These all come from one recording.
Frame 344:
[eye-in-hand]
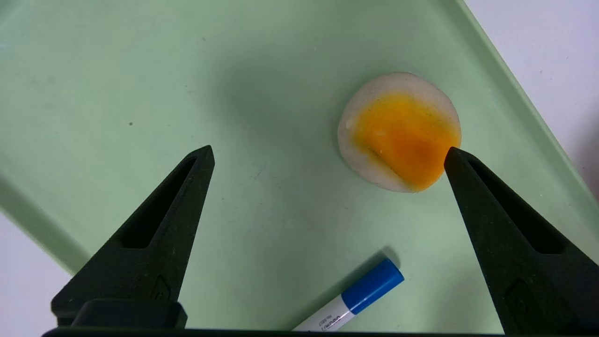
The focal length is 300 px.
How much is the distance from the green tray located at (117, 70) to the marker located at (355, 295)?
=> 19.1 centimeters
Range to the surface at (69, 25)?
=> 16.5 centimeters
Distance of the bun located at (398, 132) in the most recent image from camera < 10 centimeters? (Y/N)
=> N
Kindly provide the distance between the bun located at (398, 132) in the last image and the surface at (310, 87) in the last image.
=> 5.9 centimeters
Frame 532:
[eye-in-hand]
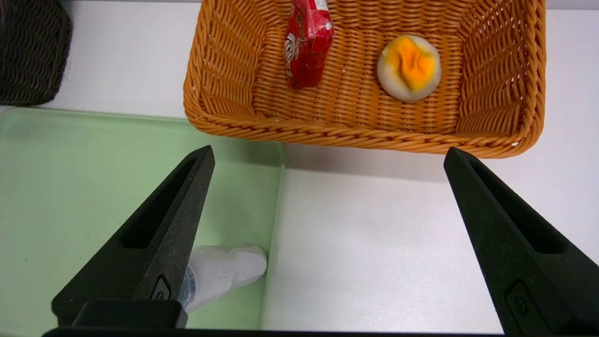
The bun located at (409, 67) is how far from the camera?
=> 29.0 centimeters
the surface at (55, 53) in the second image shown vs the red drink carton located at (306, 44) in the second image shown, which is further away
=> the surface at (55, 53) in the second image shown
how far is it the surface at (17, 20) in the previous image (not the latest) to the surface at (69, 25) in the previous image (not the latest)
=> 2.7 centimeters
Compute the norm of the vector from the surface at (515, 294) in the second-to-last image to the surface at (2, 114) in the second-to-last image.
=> 25.4 centimeters
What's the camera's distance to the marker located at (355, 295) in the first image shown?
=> 18.6 centimeters
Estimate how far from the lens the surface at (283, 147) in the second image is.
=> 33.8 centimeters
